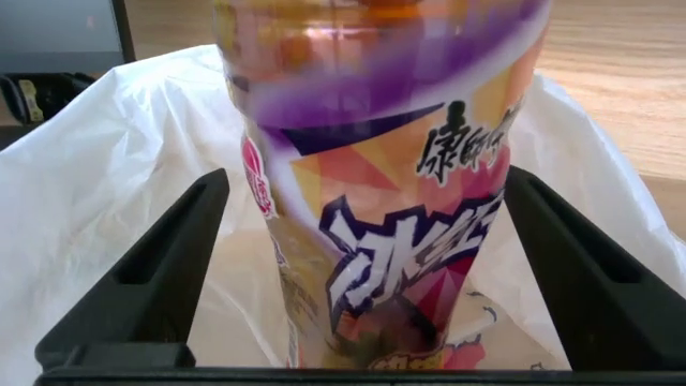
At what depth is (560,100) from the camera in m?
0.112

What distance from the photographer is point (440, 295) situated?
8.3cm

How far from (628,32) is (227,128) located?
303 millimetres

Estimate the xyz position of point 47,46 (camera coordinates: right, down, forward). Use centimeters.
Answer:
(-22.9, -11.4, 27.5)

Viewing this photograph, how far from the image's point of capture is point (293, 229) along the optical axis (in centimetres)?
7.1

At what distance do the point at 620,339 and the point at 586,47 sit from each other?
288 millimetres

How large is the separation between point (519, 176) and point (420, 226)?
6.6cm

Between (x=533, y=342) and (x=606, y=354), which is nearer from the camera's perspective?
(x=606, y=354)

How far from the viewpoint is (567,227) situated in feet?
0.303

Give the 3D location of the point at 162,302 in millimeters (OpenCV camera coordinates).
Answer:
(-38, 24, 75)

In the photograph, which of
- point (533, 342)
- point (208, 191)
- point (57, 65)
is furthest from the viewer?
point (57, 65)

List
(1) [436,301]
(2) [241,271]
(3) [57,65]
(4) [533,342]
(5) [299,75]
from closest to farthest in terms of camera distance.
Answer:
(5) [299,75] → (1) [436,301] → (4) [533,342] → (2) [241,271] → (3) [57,65]

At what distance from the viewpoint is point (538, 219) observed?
0.099 m

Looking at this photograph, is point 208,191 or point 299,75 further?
point 208,191

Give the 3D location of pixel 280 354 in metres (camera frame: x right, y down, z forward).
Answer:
(-0.030, 0.081, 0.175)

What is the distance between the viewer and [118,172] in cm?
13.7

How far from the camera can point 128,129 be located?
0.439 feet

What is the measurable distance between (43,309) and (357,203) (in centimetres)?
12.0

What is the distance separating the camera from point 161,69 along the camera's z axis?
0.444 ft

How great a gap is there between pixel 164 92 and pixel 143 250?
3.09 inches

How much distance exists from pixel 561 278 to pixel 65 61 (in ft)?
1.170

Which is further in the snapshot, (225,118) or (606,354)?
(225,118)

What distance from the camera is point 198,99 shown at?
141 millimetres
